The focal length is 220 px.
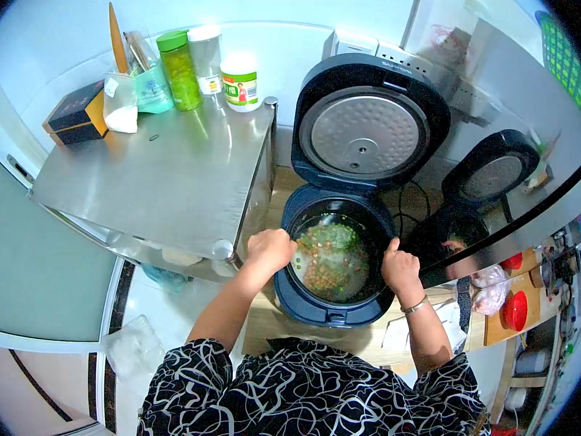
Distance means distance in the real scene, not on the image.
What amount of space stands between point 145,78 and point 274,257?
1.635 feet

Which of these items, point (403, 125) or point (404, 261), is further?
point (404, 261)

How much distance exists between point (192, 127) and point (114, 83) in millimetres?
252

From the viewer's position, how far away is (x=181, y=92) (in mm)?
409

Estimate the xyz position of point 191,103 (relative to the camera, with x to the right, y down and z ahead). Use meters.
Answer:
(-0.234, -0.278, 0.448)

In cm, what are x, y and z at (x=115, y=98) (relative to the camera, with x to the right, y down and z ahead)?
(-42.3, -29.6, 35.9)

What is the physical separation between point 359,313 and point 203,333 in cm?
28.5

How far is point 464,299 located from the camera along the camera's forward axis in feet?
2.028

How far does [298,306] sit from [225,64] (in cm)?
50.9

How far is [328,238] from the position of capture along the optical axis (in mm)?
546

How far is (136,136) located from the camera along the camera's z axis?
0.439 meters

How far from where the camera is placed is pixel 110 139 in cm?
42.2

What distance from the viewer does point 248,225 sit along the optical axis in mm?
714

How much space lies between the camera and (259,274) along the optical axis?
334 millimetres

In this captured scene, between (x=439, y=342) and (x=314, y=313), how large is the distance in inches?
9.53

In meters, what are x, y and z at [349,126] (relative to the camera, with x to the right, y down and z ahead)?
(0.098, -0.148, 0.334)

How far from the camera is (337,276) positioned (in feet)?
1.685

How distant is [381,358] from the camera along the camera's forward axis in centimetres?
51.3

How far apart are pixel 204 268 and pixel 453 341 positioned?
102.6cm
